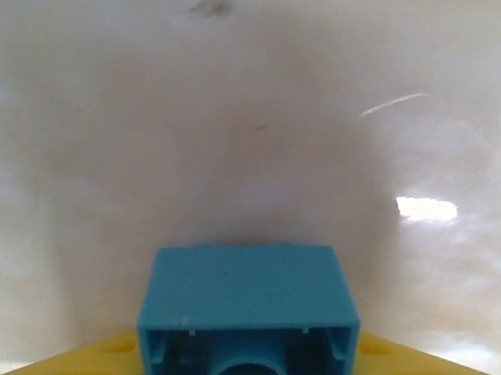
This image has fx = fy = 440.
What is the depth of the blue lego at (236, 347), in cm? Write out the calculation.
True span ≈ 3.2 cm
Opposite edges: (140, 347), (356, 347)
Apparent span = 356 − 140 = 216 px
Distance = focal length × true span / apparent span = 440 × 3.2 / 216 = 6.5 cm
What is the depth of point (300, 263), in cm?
7.5
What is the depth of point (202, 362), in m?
0.077
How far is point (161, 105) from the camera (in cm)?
7.1
